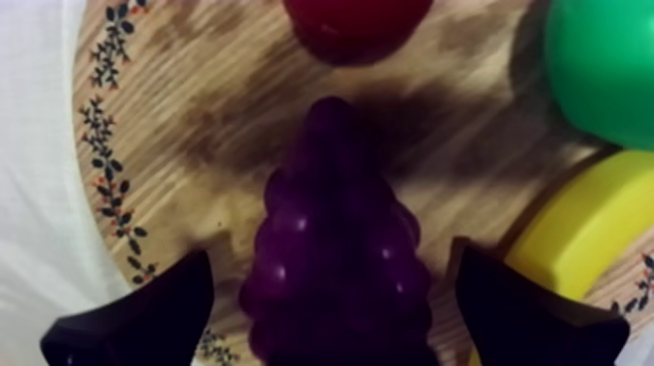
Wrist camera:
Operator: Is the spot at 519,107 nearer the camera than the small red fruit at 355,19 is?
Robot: no
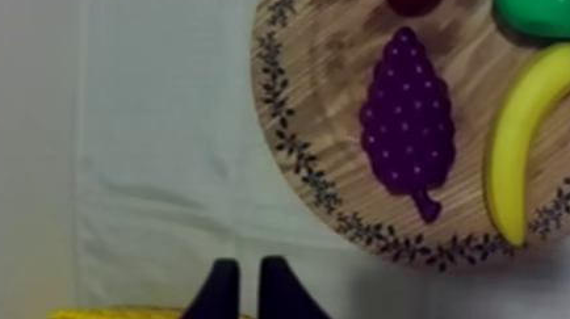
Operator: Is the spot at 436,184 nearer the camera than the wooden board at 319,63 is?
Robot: yes
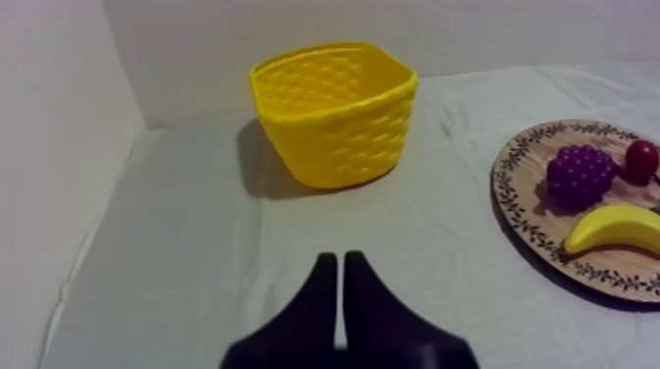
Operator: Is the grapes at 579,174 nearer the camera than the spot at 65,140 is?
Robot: yes
